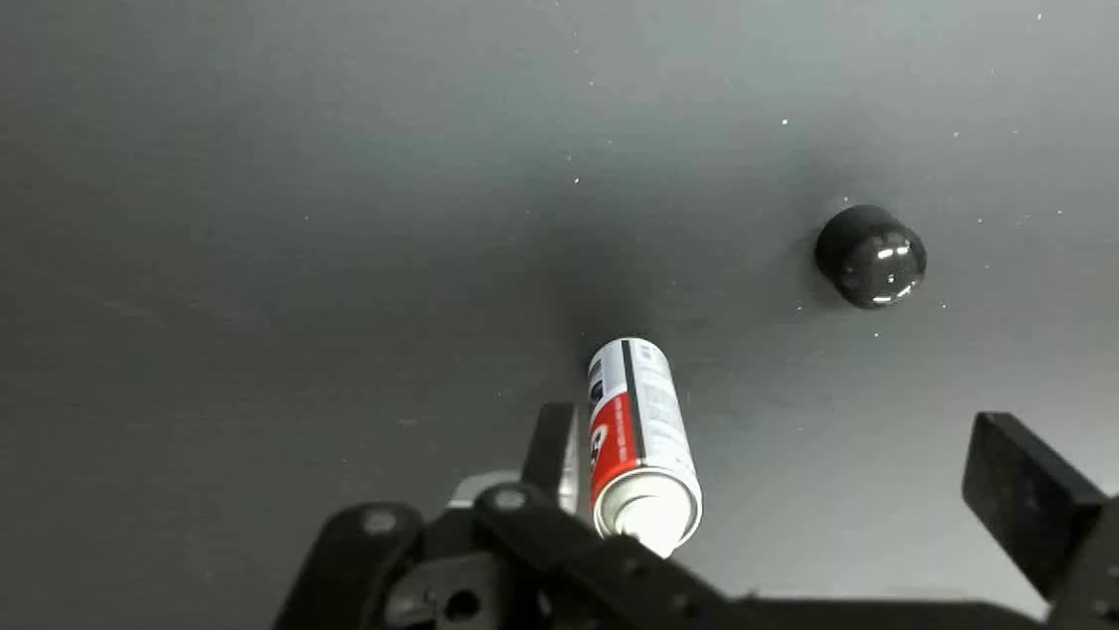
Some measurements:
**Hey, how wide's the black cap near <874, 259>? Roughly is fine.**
I'd estimate 0.06m.

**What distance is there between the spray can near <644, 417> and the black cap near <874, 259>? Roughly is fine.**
Approximately 0.15m.

